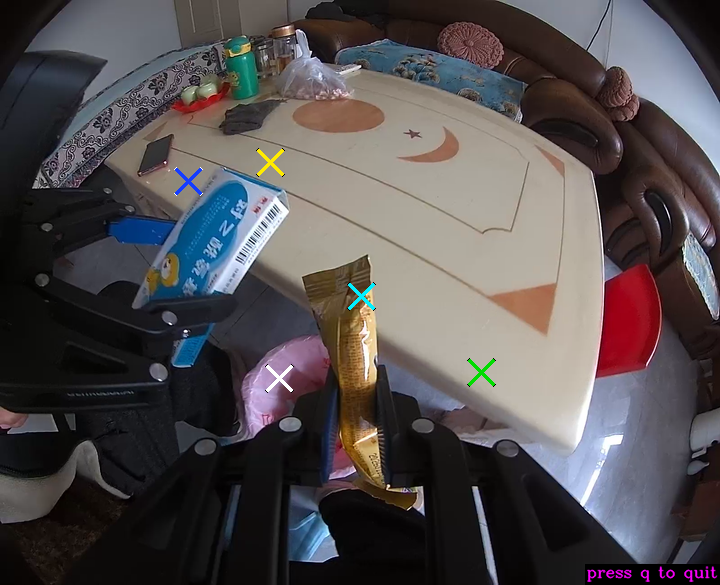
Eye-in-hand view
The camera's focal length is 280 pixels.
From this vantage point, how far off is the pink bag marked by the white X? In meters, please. 0.540
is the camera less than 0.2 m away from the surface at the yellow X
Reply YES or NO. NO.
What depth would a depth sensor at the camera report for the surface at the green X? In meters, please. 0.284
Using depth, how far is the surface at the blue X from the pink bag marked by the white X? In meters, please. 0.432
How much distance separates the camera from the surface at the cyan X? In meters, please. 0.102
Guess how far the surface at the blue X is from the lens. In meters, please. 0.412
